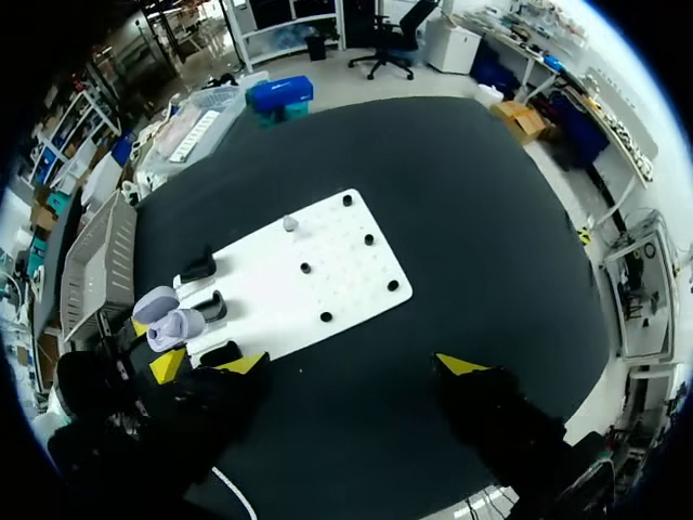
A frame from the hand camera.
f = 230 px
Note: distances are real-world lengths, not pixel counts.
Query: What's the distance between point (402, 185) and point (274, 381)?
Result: 0.306 metres
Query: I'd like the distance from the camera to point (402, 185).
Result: 0.301 metres
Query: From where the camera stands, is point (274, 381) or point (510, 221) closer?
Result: point (274, 381)
